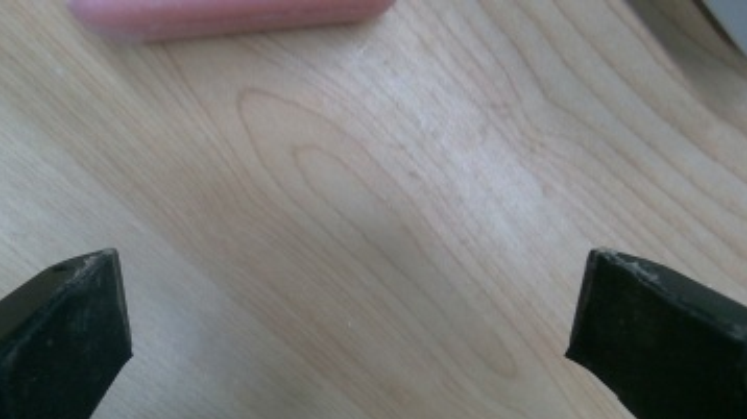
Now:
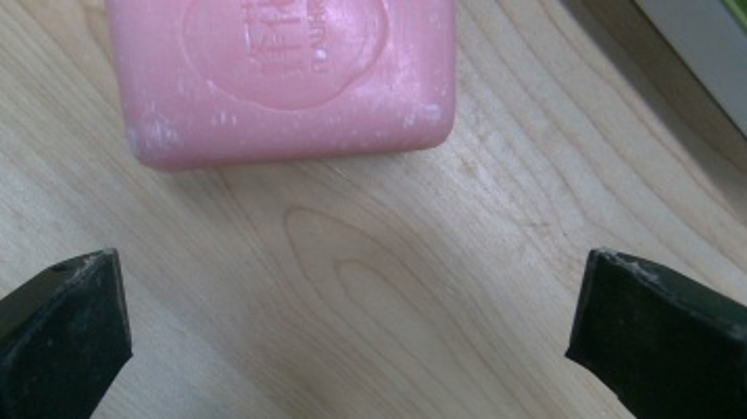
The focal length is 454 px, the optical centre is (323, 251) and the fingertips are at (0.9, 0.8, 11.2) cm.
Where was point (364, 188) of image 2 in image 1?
[318, 68]
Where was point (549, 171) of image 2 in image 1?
[508, 48]
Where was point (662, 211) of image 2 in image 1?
[623, 91]
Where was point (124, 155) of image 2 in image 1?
[64, 33]
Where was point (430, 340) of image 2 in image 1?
[395, 230]
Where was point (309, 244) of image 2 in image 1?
[265, 129]
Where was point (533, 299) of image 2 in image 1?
[498, 186]
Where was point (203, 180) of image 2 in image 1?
[151, 62]
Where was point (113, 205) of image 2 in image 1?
[57, 90]
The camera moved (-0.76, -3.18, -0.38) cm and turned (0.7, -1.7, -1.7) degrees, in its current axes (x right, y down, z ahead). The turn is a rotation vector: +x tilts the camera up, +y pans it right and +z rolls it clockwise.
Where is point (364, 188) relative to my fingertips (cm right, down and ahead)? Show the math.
Same point in image 1: (318, 68)
Lens distortion: small
Without the rotation = (318, 68) rotated by (-0.7, 1.7, 1.7) degrees = (337, 74)
Shift in y = 74 - 188 = -114 px
Pixels from centre = 74 - 251 = -177 px
Depth = (focal length * move down - pixels from centre * move ahead) / shift = (454 * (-3.18) - (-177) * (-0.38)) / (-114) = (-1443.72 - 67.26) / (-114) = -1510.98 / (-114) = 13.3 cm
Right of the camera = (x - centre x) * depth / focal length = (364 - 323) * 13.3 / 454 = 1.2 cm
Down from the camera = (y - centre y) * depth / focal length = (188 - 251) * 13.3 / 454 = -1.8 cm
From the fingertips = (right, down, depth) - fingertips = (1.2, -1.8, 13.3) - (0.9, 0.8, 11.2) = (0.3, -2.6, 2.1) cm
Between the fingers? no
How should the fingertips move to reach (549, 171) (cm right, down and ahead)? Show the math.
Same point in image 1: (508, 48)
Lens distortion: small
Without the rotation = (508, 48) rotated by (-0.7, 1.7, 1.7) degrees = (529, 58)
Shift in y = 58 - 171 = -113 px
Pixels from centre = 58 - 251 = -193 px
Depth = (focal length * move down - pixels from centre * move ahead) / shift = (454 * (-3.18) - (-193) * (-0.38)) / (-113) = (-1443.72 - 73.34) / (-113) = -1517.06 / (-113) = 13.4 cm
Right of the camera = (x - centre x) * depth / focal length = (549 - 323) * 13.4 / 454 = 6.7 cm
Down from the camera = (y - centre y) * depth / focal length = (171 - 251) * 13.4 / 454 = -2.4 cm
From the fingertips = (right, down, depth) - fingertips = (6.7, -2.4, 13.4) - (0.9, 0.8, 11.2) = (5.8, -3.2, 2.2) cm
Between the fingers? no
